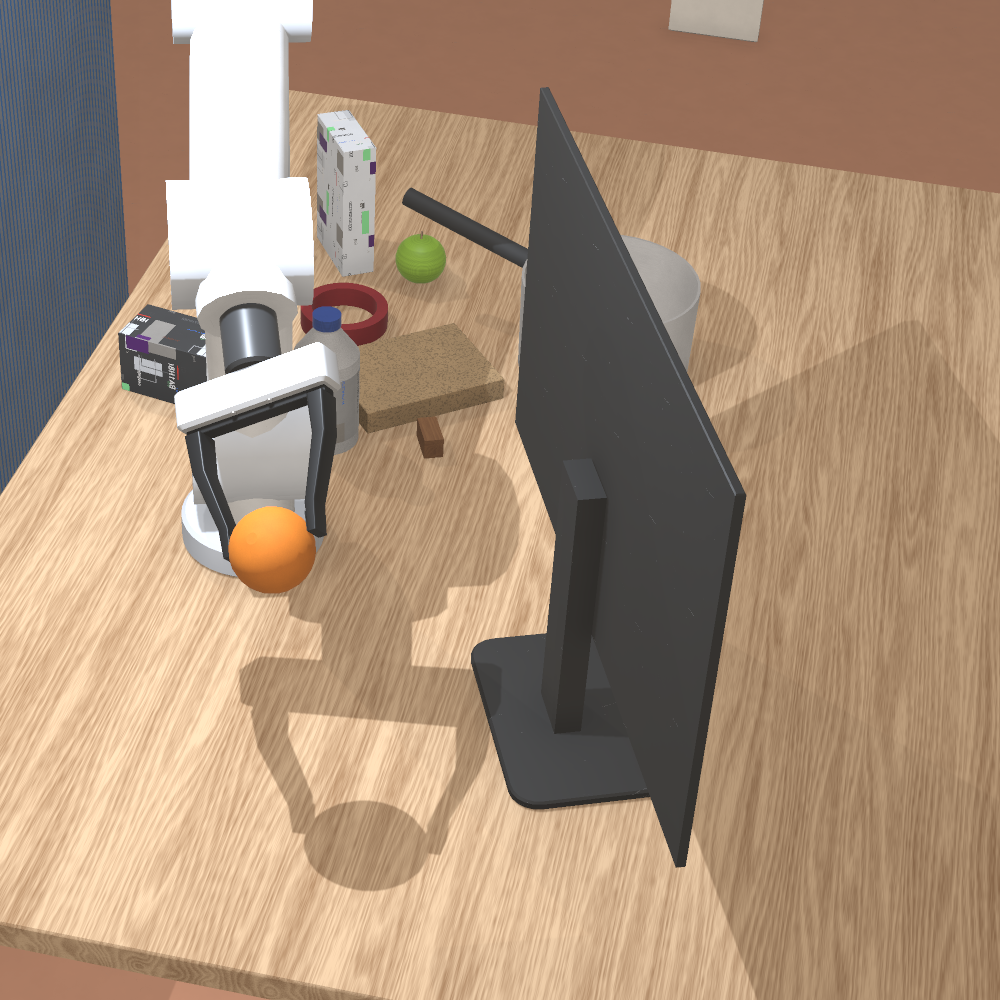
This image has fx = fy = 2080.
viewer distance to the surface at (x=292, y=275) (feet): 5.6
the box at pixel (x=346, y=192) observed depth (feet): 8.0
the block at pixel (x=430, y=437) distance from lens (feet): 7.3
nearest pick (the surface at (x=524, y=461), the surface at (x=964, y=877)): surface at (x=964, y=877)
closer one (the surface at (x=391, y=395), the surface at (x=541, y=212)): surface at (x=541, y=212)
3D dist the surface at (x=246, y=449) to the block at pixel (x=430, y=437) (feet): 0.9
